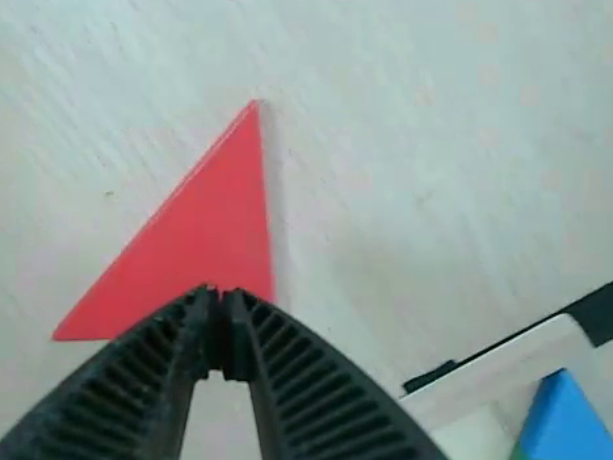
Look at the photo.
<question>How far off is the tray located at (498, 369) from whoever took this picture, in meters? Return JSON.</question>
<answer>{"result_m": 0.192}</answer>
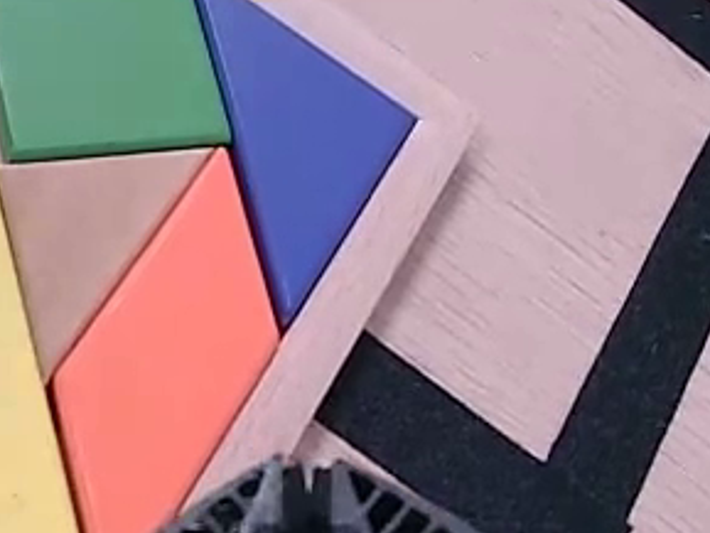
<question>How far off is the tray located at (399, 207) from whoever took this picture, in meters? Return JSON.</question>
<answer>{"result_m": 0.196}</answer>
